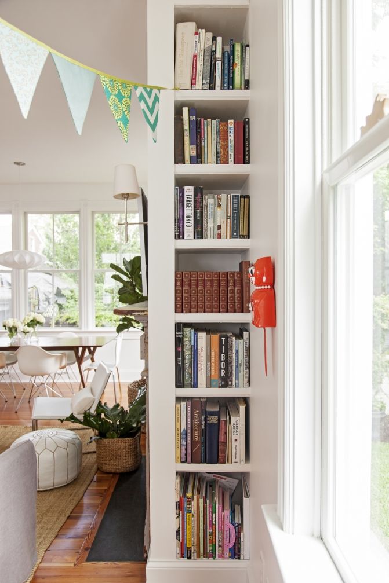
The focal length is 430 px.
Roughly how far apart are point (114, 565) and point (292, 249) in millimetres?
1861

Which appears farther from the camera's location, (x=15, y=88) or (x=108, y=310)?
(x=108, y=310)

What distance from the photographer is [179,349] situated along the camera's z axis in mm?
1898

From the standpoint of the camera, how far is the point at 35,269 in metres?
6.30

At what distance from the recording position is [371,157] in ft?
2.62

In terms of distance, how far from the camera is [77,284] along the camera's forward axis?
6.30m

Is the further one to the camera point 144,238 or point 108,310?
point 108,310

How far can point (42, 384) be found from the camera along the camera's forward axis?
5.84 meters

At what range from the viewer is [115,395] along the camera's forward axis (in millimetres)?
4988

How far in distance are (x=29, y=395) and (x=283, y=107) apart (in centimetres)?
513

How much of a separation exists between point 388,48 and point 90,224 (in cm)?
574

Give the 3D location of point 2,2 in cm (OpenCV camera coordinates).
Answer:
(-101, -152, 229)

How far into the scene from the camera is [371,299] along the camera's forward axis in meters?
0.83

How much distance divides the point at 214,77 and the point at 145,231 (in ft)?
2.74

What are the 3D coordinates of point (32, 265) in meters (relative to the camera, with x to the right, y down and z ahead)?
(-1.89, -0.30, 5.08)

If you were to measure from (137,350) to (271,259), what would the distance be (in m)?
5.04

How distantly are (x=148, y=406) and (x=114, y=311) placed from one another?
1.88 feet

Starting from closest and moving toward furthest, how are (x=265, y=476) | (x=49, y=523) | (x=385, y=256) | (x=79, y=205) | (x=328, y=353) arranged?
(x=385, y=256) < (x=328, y=353) < (x=265, y=476) < (x=49, y=523) < (x=79, y=205)

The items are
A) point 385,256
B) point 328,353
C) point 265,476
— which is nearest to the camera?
point 385,256

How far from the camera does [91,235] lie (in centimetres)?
622

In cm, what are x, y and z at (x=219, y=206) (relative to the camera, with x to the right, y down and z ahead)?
(11, -38, 193)

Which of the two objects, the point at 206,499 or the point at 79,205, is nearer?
the point at 206,499

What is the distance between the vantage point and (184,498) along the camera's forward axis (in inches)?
74.9
